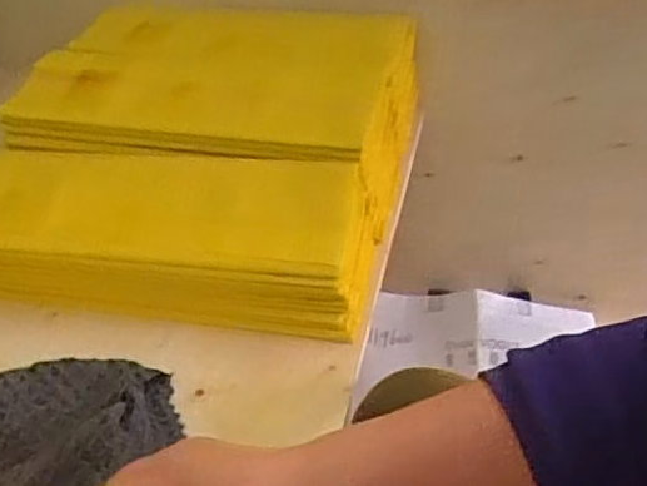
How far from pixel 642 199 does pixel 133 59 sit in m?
0.648

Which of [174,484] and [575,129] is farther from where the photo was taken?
[575,129]

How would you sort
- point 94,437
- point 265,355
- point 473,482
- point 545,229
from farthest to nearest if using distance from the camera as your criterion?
point 545,229 → point 265,355 → point 94,437 → point 473,482

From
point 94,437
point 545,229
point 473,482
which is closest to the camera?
point 473,482

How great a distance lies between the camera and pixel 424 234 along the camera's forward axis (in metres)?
1.030

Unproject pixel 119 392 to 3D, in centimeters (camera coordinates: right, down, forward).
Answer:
(-15.6, 11.4, 56.2)

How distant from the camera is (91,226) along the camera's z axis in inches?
24.73

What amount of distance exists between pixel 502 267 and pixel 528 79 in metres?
0.273

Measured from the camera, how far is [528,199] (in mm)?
987

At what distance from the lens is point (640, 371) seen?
0.363 metres

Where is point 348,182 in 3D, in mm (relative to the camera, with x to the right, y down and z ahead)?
(22, -54, 661)

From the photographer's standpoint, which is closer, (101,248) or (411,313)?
(101,248)

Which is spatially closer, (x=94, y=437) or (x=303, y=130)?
(x=94, y=437)

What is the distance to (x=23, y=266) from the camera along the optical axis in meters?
0.636

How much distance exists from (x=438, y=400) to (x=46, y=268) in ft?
1.263

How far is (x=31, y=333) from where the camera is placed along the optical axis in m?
0.642

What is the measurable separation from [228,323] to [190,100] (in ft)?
0.954

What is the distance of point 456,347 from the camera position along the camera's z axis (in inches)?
38.75

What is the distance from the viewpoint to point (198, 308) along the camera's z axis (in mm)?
630

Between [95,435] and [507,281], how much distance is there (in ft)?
2.250

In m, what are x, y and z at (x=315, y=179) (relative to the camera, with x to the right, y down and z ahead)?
(-0.007, -0.056, 0.663)

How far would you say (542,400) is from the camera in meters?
0.376

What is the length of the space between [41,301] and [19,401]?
134mm
